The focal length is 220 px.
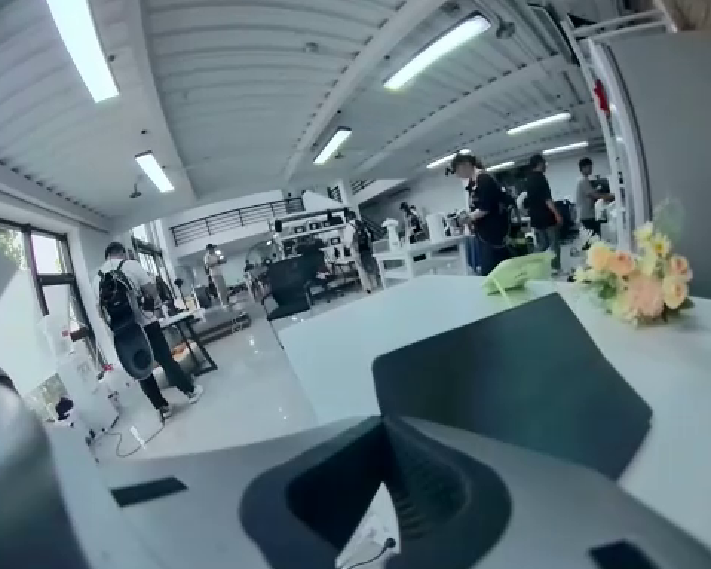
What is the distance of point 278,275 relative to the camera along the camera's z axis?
9.185ft

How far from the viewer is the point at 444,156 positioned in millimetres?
4172

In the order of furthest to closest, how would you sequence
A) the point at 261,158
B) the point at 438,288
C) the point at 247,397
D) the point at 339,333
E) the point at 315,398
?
the point at 261,158 → the point at 247,397 → the point at 438,288 → the point at 339,333 → the point at 315,398

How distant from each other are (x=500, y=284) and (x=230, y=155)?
4183mm

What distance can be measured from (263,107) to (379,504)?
3505 millimetres

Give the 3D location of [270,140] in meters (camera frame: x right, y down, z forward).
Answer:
(-1.374, -2.275, 3.223)

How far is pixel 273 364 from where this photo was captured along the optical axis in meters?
2.257

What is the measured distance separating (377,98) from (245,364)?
12.758 ft

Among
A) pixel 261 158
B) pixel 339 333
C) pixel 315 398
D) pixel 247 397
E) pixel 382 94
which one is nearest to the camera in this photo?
pixel 315 398

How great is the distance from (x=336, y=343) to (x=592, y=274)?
508 mm

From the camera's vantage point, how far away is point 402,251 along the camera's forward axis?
189.4 centimetres

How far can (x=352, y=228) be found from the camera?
4082 mm

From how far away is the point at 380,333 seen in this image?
1.530 ft

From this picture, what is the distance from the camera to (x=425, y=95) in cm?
274.2

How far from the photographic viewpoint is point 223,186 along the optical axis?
4199 millimetres

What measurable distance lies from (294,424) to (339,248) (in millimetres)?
3904

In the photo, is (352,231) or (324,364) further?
(352,231)

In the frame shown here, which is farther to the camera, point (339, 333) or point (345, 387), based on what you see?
point (339, 333)

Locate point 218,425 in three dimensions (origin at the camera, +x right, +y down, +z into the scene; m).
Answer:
(-1.085, 1.054, 1.437)

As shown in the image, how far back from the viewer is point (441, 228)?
6.739 feet

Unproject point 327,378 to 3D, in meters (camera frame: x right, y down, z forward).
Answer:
(-0.049, 0.154, 0.355)

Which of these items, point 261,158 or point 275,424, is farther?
point 261,158

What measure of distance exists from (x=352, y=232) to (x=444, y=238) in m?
2.283
